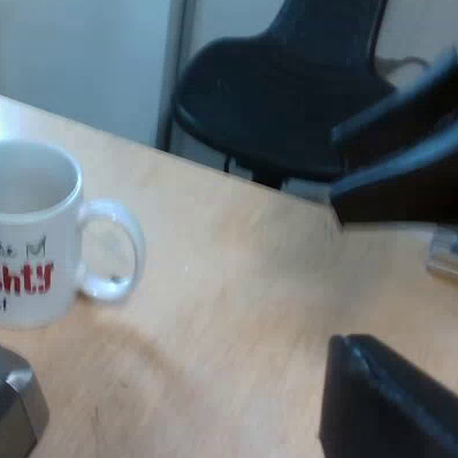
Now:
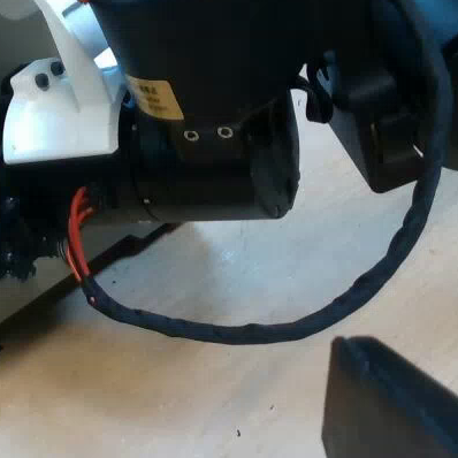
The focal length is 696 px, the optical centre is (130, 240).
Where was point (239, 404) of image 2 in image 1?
out of view
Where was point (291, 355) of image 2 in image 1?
out of view
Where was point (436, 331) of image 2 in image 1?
out of view
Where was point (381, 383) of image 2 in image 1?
on the gripper
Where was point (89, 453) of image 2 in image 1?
out of view
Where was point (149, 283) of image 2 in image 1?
out of view
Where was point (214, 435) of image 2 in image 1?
out of view
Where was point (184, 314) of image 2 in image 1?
out of view
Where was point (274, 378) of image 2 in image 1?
out of view
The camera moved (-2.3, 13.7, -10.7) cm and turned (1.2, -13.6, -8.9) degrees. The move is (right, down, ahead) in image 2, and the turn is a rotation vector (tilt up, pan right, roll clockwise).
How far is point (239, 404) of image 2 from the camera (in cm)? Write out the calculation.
In image 1: out of view, so can't triangulate
Depth ≈ 38.0 cm
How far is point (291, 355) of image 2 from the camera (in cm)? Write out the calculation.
In image 1: out of view, so can't triangulate
Depth ≈ 40.7 cm
